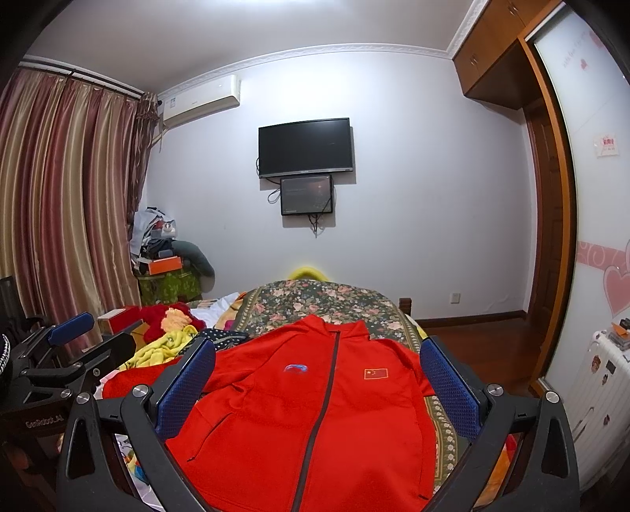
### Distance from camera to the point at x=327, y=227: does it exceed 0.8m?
yes

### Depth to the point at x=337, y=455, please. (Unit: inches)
It's roughly 11.0in from the lens.

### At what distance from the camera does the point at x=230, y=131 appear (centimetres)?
The camera is 182.4cm from the point at x=230, y=131.

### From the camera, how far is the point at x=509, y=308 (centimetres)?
It's 178.9cm away.

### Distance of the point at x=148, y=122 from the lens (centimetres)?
I'd estimate 173.9cm.

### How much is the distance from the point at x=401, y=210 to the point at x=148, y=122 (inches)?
It comes to 104.4in.

